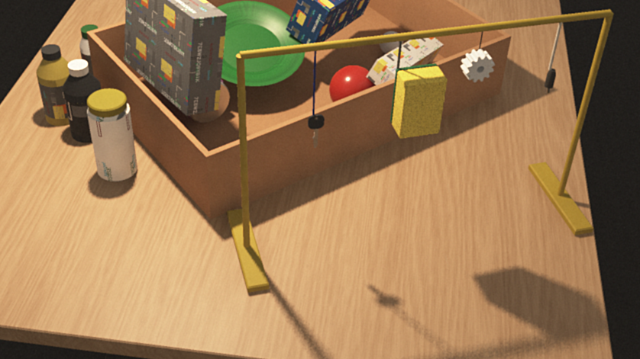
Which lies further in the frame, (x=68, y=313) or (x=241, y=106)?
(x=68, y=313)

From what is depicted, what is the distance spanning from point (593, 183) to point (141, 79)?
5.096 feet

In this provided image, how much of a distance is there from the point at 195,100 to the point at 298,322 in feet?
1.268

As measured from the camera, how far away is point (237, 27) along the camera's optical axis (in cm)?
154.5

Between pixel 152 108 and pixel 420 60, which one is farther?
pixel 420 60

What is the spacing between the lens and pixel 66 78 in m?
1.419

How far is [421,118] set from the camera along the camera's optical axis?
113.0 cm

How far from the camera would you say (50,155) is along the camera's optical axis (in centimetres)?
140.9

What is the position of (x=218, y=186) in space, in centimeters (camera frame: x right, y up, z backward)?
(-14.8, -1.0, -127.5)

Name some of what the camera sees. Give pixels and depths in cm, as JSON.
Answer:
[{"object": "sponge", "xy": [418, 100], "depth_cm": 110.8}, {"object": "plate", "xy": [257, 33], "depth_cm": 154.4}, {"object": "box", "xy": [328, 9], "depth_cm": 145.2}]

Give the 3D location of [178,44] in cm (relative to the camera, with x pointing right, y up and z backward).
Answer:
(-21.2, 20.2, -130.9)

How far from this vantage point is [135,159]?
136.5 cm

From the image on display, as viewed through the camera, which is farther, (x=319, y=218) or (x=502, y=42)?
(x=502, y=42)

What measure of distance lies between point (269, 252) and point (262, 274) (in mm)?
55

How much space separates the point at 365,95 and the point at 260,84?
0.205 m

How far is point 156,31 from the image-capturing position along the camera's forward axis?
135.8 centimetres

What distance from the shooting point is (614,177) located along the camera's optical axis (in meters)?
2.639

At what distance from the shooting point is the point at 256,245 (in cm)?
125.0
